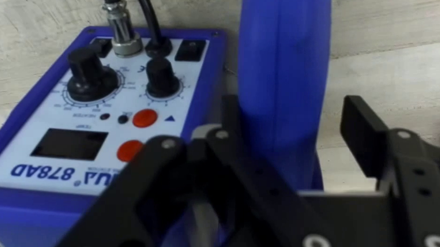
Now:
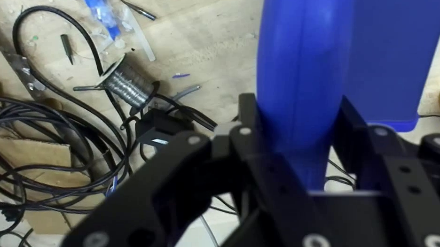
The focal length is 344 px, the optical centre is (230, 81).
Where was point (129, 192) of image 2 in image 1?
on the gripper
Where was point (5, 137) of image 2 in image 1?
out of view
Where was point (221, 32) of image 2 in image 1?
hidden
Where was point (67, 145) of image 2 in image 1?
out of view
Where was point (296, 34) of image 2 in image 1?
moved
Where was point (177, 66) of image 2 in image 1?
hidden
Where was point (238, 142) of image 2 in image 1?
on the gripper
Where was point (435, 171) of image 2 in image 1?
on the gripper
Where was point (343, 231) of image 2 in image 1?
on the gripper
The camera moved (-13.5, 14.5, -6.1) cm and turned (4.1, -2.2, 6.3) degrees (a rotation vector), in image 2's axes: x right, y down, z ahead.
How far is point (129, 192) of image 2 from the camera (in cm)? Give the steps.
Same point in image 1: it moves with the camera, so can't triangulate
Estimated depth ~ 9.3 cm
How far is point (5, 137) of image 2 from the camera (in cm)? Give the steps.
Same point in image 1: out of view, so can't triangulate
Estimated depth ~ 47.2 cm
